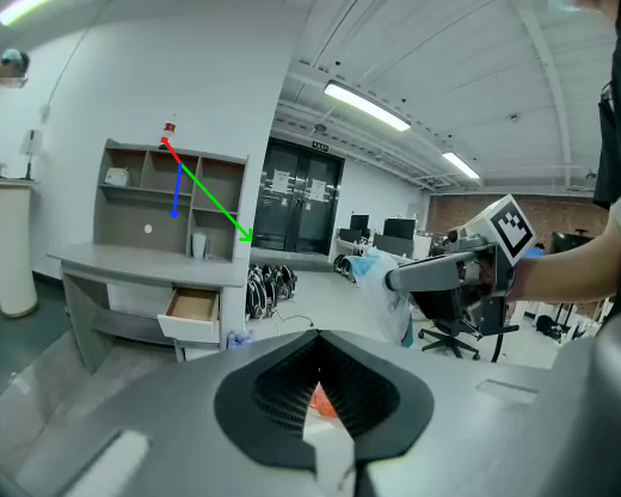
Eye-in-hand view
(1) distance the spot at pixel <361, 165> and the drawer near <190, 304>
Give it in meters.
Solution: That's roughly 4.56 m.
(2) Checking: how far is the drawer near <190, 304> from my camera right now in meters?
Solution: 0.70 m from the camera.
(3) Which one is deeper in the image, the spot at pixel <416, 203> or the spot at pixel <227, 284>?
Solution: Farther: the spot at pixel <416, 203>
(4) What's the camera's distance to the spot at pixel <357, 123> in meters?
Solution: Roughly 2.74 m.
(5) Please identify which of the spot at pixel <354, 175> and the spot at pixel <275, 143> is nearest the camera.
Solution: Pretty sure it's the spot at pixel <275, 143>.
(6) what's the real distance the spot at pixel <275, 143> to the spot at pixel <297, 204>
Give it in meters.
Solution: Best guess: 1.43 m.
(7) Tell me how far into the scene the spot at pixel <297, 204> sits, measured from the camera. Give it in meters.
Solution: 3.93 m from the camera.
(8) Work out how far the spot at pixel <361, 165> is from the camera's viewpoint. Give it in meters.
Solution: 4.17 m.
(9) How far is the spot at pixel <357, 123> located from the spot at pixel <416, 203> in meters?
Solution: My estimate is 3.26 m.
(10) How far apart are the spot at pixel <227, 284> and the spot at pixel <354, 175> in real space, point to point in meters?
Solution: Around 4.22 m, point to point.
